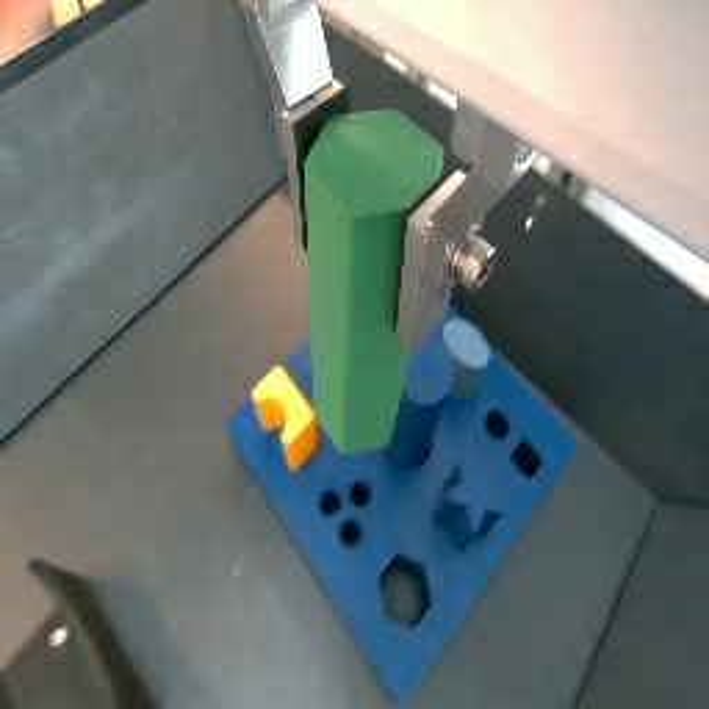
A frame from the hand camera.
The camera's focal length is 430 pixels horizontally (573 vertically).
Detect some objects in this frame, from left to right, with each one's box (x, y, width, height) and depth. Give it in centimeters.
- blue board with holes: [227, 354, 349, 349]; 36.0 cm
- yellow arch block: [252, 366, 66, 105]; 35.9 cm
- blue cylinder: [388, 338, 63, 130]; 30.3 cm

